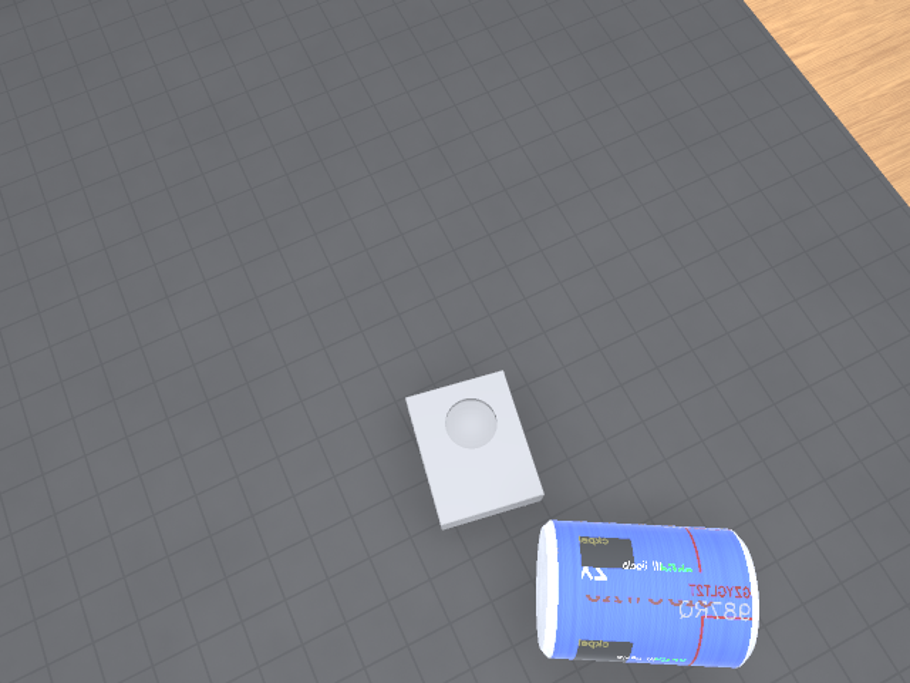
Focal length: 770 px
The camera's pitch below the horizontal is 69 degrees.
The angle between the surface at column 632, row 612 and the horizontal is 20 degrees.
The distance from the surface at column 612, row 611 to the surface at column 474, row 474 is 11.6 cm.
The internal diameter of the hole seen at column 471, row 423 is 3.3 cm.
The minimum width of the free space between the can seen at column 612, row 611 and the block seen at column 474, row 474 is 1.8 cm.
